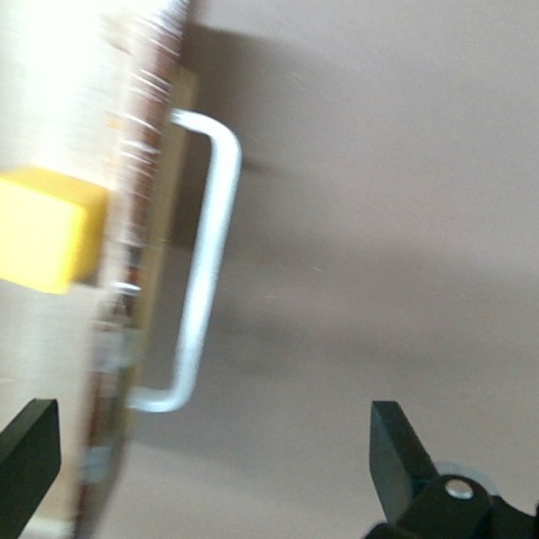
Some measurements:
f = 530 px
To put the yellow block at (34,225) on the opposite side of the handle at (158,401) in the camera's view, should it be moved right or left?

right

To push the handle at (158,401) toward the yellow block at (34,225), should I put my hand on the left or right side of the handle at (158,401), as seen from the camera?

right

